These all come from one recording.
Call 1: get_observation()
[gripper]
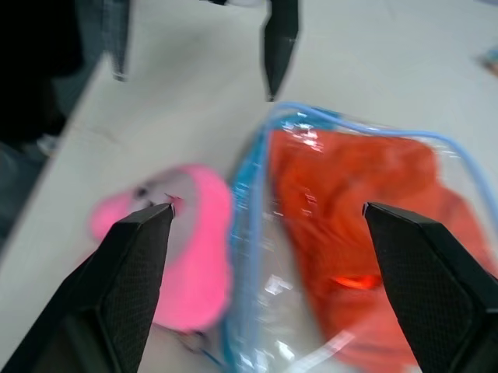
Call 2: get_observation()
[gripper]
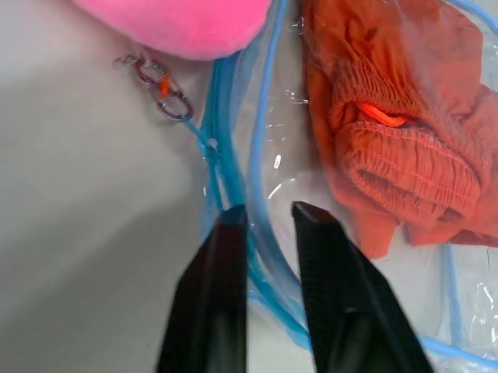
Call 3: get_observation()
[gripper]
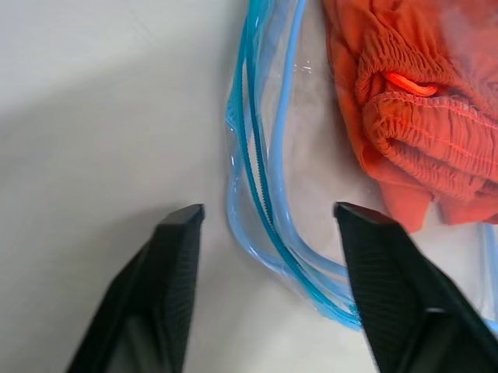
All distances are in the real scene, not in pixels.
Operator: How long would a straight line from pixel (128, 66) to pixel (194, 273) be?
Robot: 88 millimetres
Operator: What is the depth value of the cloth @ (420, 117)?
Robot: 138 millimetres
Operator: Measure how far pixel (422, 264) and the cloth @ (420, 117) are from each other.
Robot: 95 millimetres
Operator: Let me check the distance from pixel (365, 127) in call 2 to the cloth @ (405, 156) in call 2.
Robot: 22 millimetres
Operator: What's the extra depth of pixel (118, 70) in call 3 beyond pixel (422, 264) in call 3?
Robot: 53 millimetres
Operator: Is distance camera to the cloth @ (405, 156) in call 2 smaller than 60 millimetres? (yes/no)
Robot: no
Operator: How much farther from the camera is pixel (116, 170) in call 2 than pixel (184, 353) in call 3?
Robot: 35 millimetres
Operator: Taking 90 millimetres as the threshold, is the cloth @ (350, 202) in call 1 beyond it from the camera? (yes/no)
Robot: yes
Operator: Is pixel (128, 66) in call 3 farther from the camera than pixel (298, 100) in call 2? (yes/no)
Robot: no
